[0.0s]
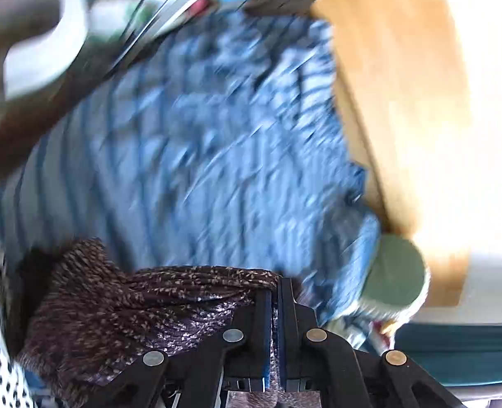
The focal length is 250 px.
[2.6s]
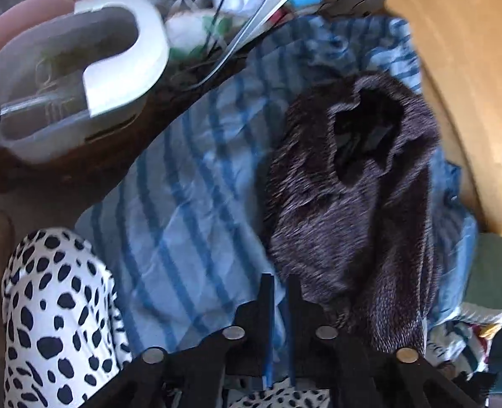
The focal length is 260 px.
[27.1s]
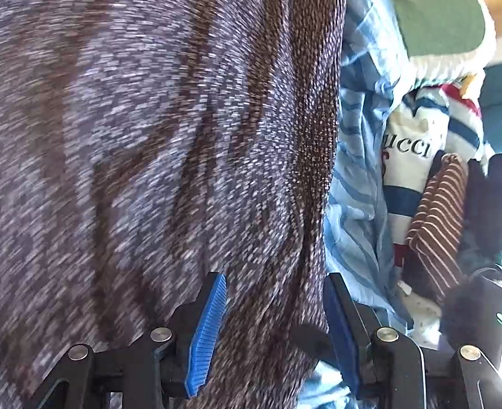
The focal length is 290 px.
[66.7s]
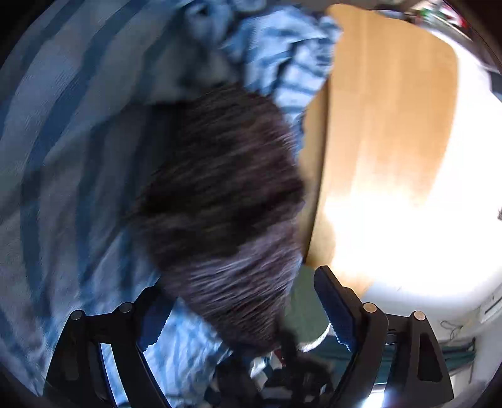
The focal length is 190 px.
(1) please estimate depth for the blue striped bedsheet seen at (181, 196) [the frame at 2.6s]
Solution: It's 11.5 inches away.
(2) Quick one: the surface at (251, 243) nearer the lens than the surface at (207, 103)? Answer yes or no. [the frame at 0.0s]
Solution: No.
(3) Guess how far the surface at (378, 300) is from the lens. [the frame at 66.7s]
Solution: Roughly 26.6 inches from the viewpoint.
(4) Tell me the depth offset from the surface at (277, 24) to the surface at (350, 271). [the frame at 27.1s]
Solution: Roughly 2.4 inches.
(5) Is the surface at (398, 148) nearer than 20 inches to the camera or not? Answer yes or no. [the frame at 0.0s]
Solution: No.
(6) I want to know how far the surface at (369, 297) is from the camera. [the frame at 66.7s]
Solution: That's 26.5 inches.
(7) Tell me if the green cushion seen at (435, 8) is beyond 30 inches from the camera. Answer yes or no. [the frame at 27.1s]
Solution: No.
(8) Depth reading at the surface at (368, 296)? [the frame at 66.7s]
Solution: Looks like 26.5 inches.
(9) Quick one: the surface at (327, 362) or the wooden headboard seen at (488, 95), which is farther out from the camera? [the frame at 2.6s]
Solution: Farther: the wooden headboard seen at (488, 95)
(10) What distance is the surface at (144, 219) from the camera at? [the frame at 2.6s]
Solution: It's roughly 10.7 inches from the lens.
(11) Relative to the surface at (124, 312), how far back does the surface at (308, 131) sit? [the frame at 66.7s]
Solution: That's about 11.7 inches.
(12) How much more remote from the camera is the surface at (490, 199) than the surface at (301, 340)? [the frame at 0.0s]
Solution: By about 21.2 inches.
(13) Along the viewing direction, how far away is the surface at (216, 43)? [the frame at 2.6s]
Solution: Roughly 17.3 inches from the viewpoint.
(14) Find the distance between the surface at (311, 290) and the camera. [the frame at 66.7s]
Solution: Its depth is about 25.8 inches.
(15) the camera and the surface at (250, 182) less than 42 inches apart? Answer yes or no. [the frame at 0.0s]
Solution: Yes.
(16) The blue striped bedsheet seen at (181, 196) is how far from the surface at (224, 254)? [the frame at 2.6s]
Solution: About 3.3 inches.
